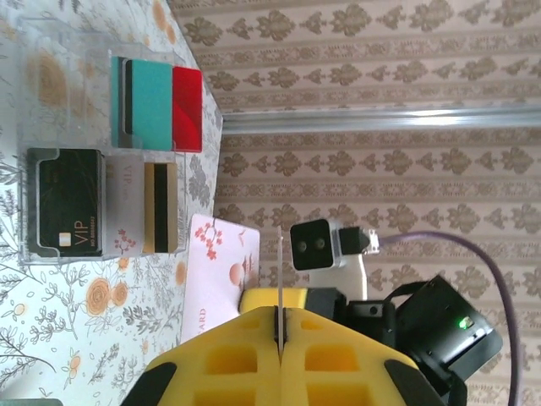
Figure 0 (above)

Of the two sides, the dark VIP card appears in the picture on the left.
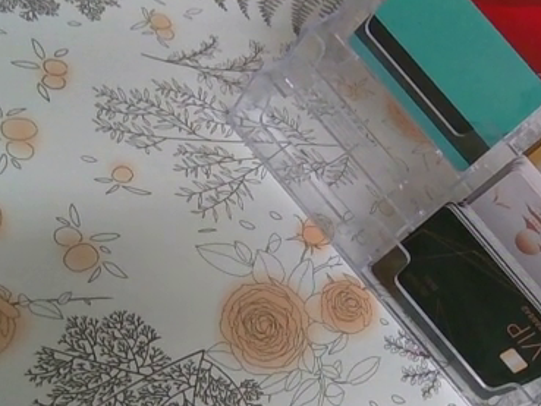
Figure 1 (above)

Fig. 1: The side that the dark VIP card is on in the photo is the right.
